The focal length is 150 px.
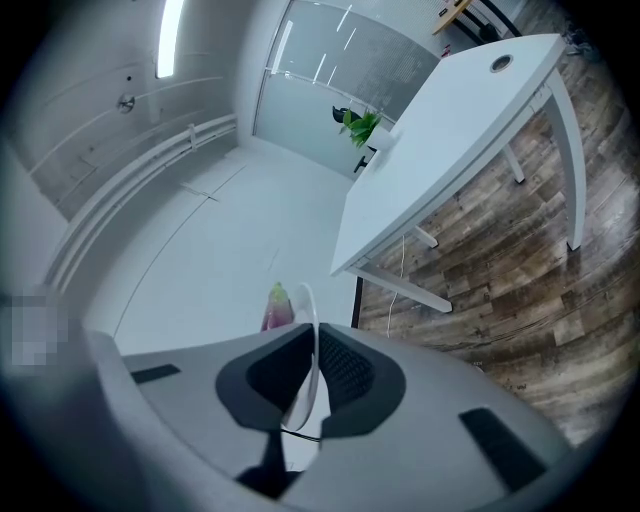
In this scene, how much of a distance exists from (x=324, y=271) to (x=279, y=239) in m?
0.62

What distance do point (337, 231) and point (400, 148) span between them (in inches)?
61.55

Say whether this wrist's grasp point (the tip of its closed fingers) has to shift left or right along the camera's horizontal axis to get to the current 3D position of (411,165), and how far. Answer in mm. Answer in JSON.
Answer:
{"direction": "right", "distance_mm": 243}

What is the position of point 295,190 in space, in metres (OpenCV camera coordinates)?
(-0.338, -0.893, 2.058)

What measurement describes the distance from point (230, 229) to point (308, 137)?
71.25 inches

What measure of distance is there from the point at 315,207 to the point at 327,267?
86.8 centimetres

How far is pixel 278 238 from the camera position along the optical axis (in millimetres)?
1666

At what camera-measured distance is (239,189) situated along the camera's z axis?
1.81 meters

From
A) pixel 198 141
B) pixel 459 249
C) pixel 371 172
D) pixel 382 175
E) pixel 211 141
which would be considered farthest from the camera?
pixel 211 141

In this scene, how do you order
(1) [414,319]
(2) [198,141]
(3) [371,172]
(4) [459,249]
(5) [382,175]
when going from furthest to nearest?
(2) [198,141] → (1) [414,319] → (4) [459,249] → (3) [371,172] → (5) [382,175]

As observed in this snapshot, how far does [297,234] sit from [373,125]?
140.1 cm

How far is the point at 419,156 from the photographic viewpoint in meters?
0.30

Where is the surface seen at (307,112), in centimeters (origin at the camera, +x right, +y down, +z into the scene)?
(-16.8, -202.0, 170.8)

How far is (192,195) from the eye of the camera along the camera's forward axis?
5.088 ft

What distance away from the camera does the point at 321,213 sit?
2016 mm

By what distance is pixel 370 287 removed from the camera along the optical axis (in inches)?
63.23

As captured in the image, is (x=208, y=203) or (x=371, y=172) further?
(x=208, y=203)

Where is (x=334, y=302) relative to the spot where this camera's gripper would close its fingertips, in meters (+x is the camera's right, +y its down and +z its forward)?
(0.169, 0.472, 1.445)

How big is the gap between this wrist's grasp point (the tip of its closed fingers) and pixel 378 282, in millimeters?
554

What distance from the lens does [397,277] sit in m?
0.61

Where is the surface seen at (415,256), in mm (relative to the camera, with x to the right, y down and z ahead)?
(808, 30, 1146)

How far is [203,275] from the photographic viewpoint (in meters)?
1.25

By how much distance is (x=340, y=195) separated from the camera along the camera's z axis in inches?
90.20

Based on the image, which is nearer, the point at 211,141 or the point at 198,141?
the point at 198,141

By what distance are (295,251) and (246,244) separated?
536 mm

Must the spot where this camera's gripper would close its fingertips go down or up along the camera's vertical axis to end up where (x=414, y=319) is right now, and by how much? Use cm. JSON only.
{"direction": "down", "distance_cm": 41.7}

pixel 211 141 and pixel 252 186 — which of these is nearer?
pixel 252 186
